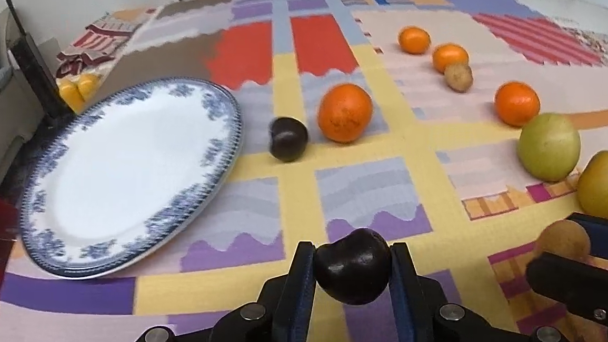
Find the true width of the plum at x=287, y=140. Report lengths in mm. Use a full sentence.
The span of the plum at x=287, y=140 from edge to edge is 26 mm.

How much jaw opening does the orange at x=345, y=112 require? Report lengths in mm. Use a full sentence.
The width across the orange at x=345, y=112 works out to 37 mm.

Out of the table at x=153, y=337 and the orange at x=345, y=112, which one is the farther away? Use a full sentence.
Of the table at x=153, y=337 and the orange at x=345, y=112, the more remote from the camera is the orange.

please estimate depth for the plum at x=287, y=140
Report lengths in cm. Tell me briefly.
The depth of the plum at x=287, y=140 is 20.9 cm.

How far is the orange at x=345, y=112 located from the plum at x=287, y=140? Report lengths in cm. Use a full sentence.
Taking depth into account, the orange at x=345, y=112 and the plum at x=287, y=140 are 4.2 cm apart.

